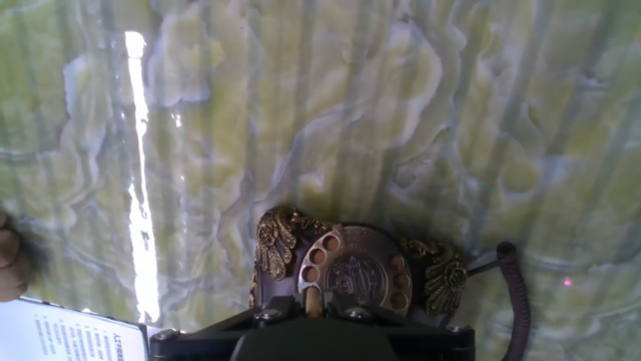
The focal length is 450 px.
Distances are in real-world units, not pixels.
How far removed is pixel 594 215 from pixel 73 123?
0.453 meters

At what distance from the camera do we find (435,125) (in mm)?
354

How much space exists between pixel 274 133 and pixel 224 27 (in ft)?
0.301

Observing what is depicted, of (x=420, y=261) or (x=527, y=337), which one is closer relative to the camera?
(x=420, y=261)

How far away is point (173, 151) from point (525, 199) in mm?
303

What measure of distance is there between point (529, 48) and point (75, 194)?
424 millimetres

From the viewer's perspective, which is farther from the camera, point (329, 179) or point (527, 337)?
point (527, 337)

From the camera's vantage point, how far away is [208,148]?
1.310ft

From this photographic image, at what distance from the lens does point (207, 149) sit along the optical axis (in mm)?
400

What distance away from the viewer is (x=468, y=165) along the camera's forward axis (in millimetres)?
364

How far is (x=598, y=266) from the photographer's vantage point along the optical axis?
385 millimetres

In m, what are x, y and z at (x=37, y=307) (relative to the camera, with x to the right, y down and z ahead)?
(-0.340, 0.156, 0.539)

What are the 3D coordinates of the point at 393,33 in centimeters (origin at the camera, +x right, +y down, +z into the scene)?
(5.0, -10.3, 32.7)

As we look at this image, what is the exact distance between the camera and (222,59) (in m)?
0.359

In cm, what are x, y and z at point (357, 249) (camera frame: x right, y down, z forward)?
(2.5, 5.4, 33.6)

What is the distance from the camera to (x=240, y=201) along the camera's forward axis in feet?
1.376

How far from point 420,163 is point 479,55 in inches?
3.73

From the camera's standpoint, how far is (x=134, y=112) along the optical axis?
0.396 meters

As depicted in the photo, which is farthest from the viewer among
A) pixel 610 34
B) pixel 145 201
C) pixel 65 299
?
pixel 65 299

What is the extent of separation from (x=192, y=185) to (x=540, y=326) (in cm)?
35.0

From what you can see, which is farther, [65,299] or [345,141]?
[65,299]

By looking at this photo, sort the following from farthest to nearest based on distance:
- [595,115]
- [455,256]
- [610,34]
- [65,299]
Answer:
[65,299], [455,256], [595,115], [610,34]

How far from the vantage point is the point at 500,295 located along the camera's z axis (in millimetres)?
416
